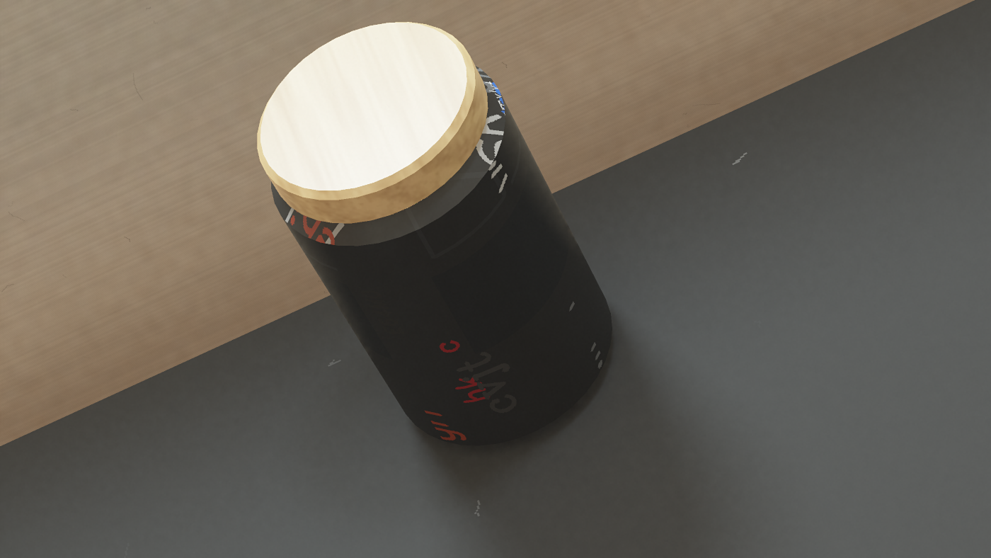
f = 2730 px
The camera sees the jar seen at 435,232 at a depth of 0.820 m.
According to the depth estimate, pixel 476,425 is 0.887 m from the camera.
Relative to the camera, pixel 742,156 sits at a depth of 0.945 m.
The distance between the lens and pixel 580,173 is 1.096 m.
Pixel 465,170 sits 0.820 m from the camera.
